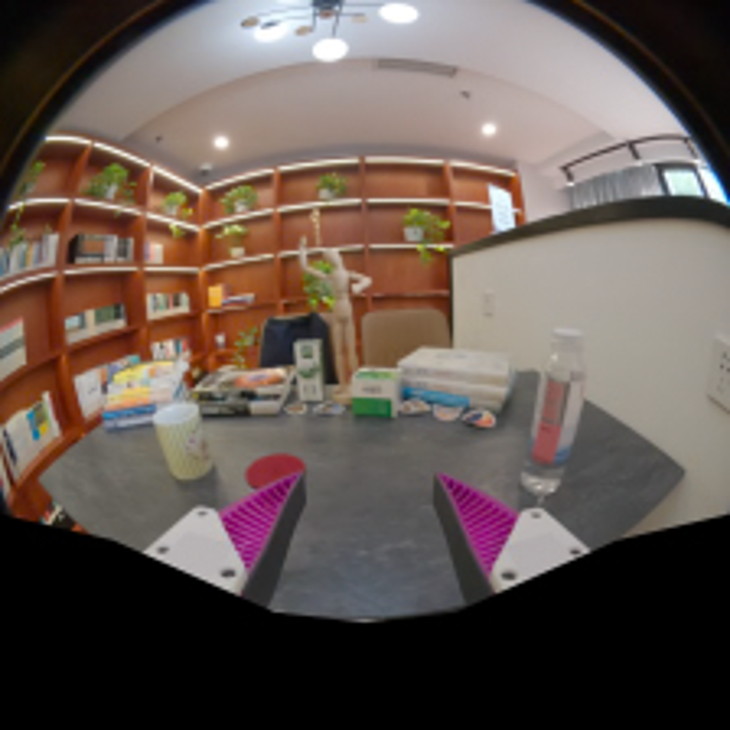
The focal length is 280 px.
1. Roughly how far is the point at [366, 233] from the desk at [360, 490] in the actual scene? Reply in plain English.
Straight-line distance, the point at [366, 233] to the desk at [360, 490]: 2.288m.
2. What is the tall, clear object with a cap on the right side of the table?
It is a clear plastic bottle with a label on it.
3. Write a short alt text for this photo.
A two-jawed gripper reaches over a dark grey table in a room lined with wooden bookshelves and potted plants.
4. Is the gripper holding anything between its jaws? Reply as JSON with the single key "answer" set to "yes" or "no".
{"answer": "no"}
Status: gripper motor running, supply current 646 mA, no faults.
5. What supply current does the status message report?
646 mA
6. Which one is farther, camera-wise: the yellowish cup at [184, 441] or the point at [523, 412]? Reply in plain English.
Of the yellowish cup at [184, 441] and the point at [523, 412], the more remote from the camera is the point at [523, 412].
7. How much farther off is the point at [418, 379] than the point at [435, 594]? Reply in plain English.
Seen from the camera, the point at [418, 379] lies further off than the point at [435, 594] by about 0.369m.
